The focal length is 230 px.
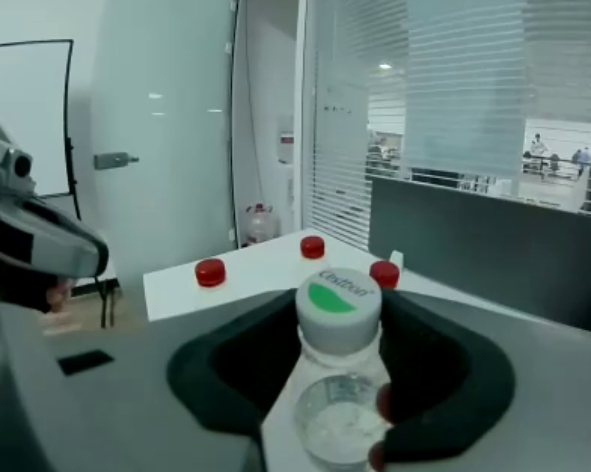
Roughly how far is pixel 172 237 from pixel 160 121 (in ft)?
2.443

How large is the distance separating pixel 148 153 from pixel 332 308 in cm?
153.5

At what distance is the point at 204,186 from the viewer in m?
1.576

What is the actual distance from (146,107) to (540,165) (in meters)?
1.749

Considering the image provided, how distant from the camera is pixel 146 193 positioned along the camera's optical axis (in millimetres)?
1294

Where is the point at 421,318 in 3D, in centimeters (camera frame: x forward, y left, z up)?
(7.2, -4.2, -3.1)

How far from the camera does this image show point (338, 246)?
768mm

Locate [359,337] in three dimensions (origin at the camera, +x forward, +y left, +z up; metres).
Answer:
(0.088, -0.024, -0.041)

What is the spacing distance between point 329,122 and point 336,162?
5.96 inches

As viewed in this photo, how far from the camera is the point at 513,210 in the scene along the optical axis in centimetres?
32.9

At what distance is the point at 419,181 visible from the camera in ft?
1.806

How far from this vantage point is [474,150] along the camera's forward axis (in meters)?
0.408

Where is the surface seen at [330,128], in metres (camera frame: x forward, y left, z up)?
(0.757, -0.122, 0.388)

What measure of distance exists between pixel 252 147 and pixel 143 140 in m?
0.946

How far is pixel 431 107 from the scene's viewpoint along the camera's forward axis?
45.2cm

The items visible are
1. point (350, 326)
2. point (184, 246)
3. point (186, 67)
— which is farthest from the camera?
point (184, 246)

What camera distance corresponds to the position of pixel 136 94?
3.429ft

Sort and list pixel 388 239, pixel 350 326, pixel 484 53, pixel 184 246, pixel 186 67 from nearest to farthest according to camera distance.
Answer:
1. pixel 350 326
2. pixel 484 53
3. pixel 388 239
4. pixel 186 67
5. pixel 184 246

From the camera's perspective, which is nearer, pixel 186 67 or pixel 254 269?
pixel 254 269

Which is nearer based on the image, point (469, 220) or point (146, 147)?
point (469, 220)

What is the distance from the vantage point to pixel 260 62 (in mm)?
1669

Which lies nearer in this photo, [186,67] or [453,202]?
[453,202]

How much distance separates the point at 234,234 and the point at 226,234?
0.061 meters
